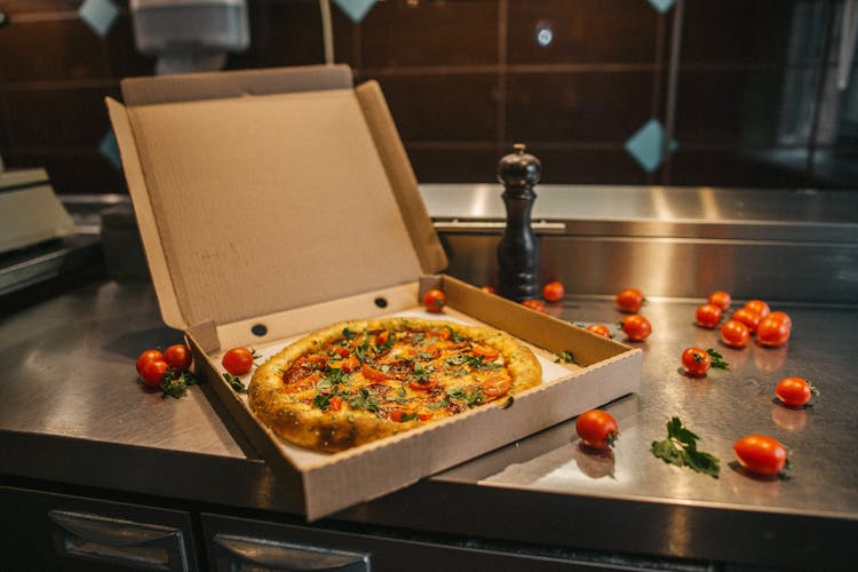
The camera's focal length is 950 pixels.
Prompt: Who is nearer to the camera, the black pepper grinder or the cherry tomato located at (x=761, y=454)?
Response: The closer one is the cherry tomato.

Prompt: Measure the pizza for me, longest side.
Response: I make the pizza about 25.8 centimetres.

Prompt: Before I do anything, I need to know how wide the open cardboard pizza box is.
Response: About 31.2 centimetres across.

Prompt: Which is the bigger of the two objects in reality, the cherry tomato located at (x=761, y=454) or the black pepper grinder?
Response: The black pepper grinder is physically larger.

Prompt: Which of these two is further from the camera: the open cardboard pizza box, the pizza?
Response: The open cardboard pizza box is further away.

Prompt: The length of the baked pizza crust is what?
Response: 23.1 centimetres.

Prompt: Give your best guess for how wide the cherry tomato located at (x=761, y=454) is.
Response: Around 2.8 centimetres across.

